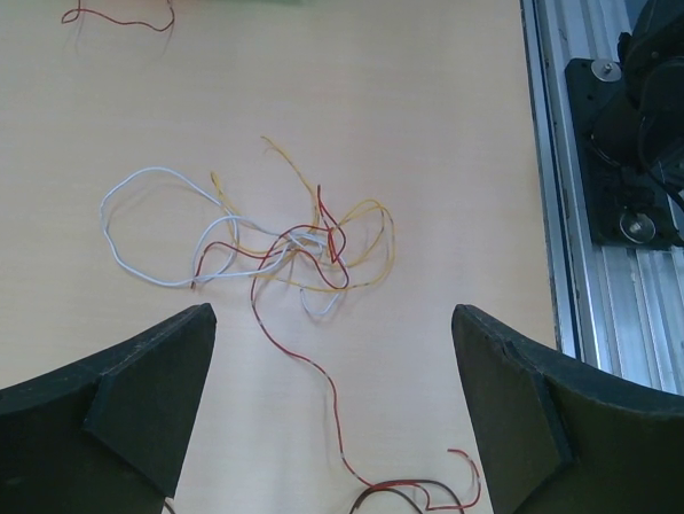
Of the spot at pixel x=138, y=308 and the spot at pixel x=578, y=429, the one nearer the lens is the spot at pixel x=578, y=429.
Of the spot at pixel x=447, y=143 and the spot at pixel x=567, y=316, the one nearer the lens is the spot at pixel x=567, y=316.
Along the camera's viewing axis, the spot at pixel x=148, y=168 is 36.5 centimeters out.
